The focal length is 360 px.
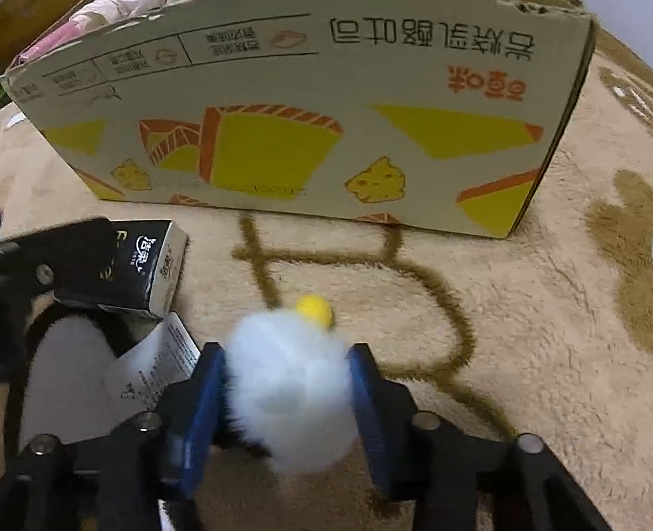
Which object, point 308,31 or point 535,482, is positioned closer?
point 535,482

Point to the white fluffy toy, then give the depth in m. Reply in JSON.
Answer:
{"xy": [290, 388], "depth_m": 0.107}

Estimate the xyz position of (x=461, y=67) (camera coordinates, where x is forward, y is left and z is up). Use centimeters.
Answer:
(8.5, -3.9, 5.5)

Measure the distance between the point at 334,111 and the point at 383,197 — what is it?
4.7 cm

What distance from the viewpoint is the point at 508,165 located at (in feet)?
0.38

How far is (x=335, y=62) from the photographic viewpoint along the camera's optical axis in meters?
0.09

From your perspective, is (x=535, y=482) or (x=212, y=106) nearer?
(x=535, y=482)

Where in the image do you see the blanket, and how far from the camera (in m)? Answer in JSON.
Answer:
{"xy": [550, 399], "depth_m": 0.123}

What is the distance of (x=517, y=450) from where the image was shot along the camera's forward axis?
0.07 m

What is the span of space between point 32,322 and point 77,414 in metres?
0.07

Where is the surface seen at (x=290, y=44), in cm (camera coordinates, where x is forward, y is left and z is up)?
(8.9, 0.9, 6.3)

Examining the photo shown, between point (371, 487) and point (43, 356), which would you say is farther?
point (43, 356)

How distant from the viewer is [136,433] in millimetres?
68

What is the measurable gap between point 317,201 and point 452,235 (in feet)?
0.21

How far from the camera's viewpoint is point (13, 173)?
9.29 inches

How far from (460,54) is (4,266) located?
129mm

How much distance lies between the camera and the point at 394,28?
0.259 ft

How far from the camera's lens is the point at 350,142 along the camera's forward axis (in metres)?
0.12

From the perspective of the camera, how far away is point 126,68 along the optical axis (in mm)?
100
